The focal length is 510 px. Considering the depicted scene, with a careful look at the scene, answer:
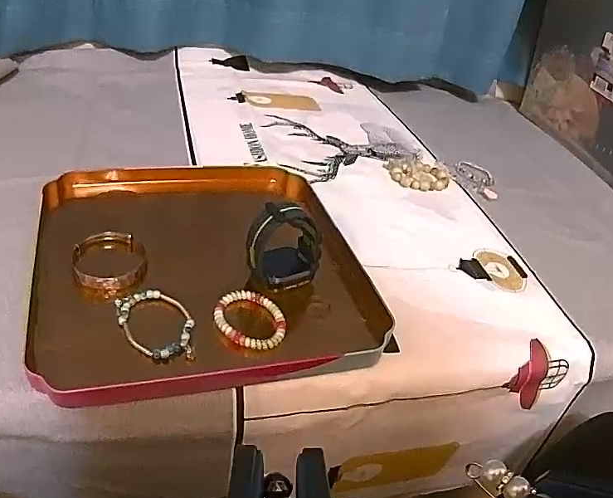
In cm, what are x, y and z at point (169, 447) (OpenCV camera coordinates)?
(-9.1, 13.0, 31.1)

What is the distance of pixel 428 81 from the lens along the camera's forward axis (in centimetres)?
95.7

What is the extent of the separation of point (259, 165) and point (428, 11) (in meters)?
0.457

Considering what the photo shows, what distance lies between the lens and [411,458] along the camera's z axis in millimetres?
400

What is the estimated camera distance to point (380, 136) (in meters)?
0.686

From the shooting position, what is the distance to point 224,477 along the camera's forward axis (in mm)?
353

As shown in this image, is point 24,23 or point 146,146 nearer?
point 146,146

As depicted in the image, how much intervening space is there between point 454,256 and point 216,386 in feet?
0.914

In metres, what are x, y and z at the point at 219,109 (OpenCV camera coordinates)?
(-0.113, -0.188, 0.660)

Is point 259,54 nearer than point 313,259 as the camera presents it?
No

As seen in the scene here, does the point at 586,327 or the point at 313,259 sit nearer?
the point at 313,259

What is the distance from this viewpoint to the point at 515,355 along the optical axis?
38.6 centimetres

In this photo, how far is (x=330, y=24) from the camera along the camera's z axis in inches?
31.02

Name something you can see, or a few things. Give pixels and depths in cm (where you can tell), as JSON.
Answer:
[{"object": "copper tray", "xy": [85, 385], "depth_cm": 28.8}, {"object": "cream bead bracelet", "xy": [415, 173]}, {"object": "smartwatch", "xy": [284, 247]}, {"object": "blue-beaded bracelet", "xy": [155, 326]}, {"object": "gold bangle", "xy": [110, 261]}]

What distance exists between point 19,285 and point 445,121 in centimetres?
68.1

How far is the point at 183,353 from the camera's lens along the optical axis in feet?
1.062

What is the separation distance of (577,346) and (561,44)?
26.86 inches

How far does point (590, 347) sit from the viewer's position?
417mm
